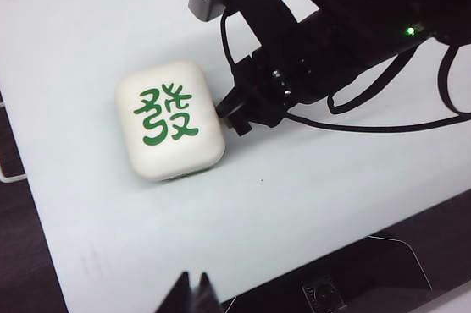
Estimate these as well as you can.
Would a 10 centimetres slot accommodate the foam mahjong widthwise?
A: Yes
B: No
Answer: A
Report the depth value at the table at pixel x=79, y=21.
A: 22.6 centimetres
B: 42.2 centimetres
Answer: B
Distance, the table to the foam mahjong at pixel x=171, y=123?
A: 9.7 centimetres
B: 33.6 centimetres
C: 18.1 centimetres
Answer: C
